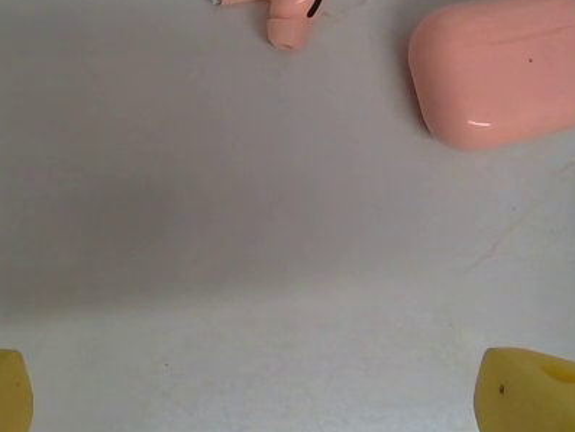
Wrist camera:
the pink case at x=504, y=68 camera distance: 167 mm
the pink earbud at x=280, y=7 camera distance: 156 mm
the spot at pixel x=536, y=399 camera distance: 81 mm
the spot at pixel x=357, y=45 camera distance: 175 mm
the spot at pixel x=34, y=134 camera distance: 150 mm
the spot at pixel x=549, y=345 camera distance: 195 mm
